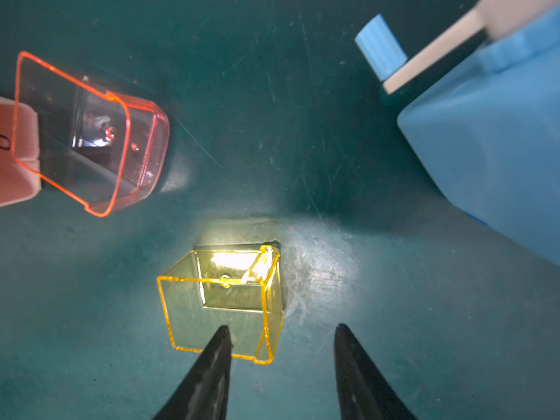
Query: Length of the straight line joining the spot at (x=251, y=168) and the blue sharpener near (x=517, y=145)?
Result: About 0.11 m.
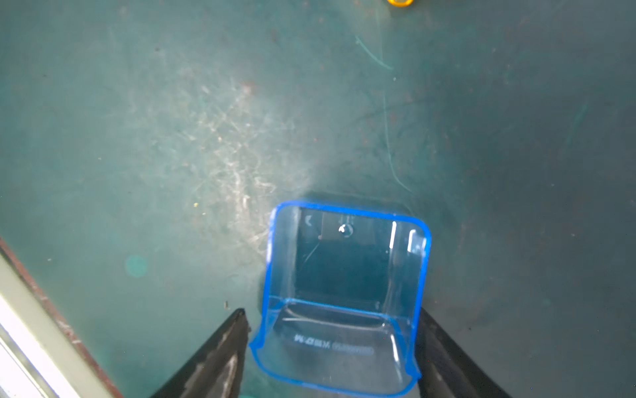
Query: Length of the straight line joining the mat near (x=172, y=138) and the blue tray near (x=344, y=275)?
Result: About 0.10 m.
